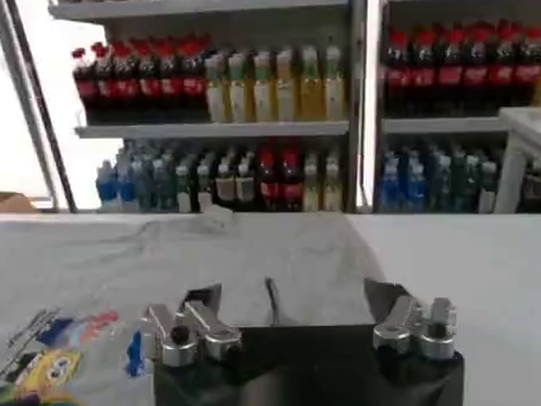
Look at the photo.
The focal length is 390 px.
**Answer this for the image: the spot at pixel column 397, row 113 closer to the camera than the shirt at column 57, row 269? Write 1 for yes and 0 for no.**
0

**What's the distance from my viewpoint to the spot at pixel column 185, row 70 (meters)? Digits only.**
1.205

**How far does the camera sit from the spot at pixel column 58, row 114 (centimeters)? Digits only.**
201.3

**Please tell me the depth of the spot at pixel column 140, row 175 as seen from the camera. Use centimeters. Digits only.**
134.3

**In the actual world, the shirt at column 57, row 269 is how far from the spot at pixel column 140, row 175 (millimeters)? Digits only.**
956

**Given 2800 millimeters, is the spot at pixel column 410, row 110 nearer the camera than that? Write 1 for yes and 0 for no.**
1

